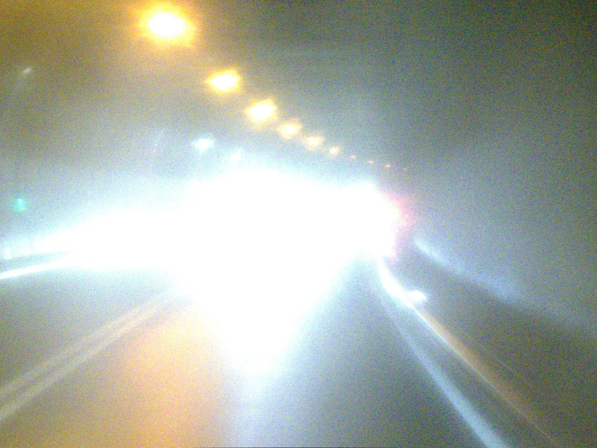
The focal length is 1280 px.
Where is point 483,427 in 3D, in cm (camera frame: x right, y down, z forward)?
(129, 142, 897)

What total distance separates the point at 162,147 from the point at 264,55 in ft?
64.2

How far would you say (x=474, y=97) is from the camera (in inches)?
921

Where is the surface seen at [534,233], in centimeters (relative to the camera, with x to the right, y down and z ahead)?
(313, 13, 1697)

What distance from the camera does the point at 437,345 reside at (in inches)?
556

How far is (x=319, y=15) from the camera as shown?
23640 mm

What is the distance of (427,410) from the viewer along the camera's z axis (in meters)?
9.69

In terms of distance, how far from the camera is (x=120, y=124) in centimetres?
4130

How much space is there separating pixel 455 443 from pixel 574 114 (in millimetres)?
7183

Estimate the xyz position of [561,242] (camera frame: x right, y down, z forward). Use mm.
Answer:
(3156, 220, 15351)

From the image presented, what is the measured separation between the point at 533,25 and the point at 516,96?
264 centimetres

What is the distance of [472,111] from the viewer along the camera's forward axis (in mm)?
24713

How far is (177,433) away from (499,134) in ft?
42.8

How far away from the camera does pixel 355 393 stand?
1066cm

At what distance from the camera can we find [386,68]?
32934mm

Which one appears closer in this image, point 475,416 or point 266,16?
point 475,416

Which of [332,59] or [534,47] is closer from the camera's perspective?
[534,47]

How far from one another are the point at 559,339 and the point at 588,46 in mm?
3036

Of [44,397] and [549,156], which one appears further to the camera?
[549,156]

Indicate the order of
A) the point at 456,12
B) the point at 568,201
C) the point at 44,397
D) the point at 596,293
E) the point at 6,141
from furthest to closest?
the point at 6,141
the point at 456,12
the point at 568,201
the point at 596,293
the point at 44,397

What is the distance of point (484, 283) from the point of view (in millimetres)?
21356

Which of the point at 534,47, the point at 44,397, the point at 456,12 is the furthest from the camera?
the point at 456,12

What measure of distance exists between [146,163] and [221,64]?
14.9m
